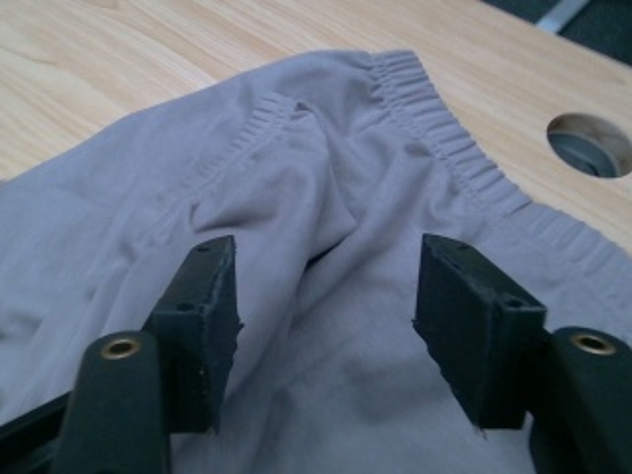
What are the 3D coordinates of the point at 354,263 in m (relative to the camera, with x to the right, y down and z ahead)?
(0.017, 0.012, 0.199)

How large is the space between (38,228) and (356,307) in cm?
15.3

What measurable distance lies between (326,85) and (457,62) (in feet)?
0.319

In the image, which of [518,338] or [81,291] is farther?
[81,291]

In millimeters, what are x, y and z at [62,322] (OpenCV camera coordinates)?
(-107, 36, 174)

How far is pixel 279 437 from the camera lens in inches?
6.39

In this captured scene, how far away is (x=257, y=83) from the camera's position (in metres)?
0.241

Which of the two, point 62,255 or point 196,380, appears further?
point 62,255

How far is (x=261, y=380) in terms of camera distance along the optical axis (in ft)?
0.553

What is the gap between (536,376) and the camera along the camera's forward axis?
0.072 metres

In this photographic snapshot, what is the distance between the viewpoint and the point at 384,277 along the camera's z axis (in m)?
0.200

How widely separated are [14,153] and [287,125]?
0.145 m

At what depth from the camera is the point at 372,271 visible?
201 mm

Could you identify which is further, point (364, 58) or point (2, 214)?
point (364, 58)

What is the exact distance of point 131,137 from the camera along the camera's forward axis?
0.737ft

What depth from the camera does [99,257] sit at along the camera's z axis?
0.624 ft

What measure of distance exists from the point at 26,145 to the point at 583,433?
0.262 m
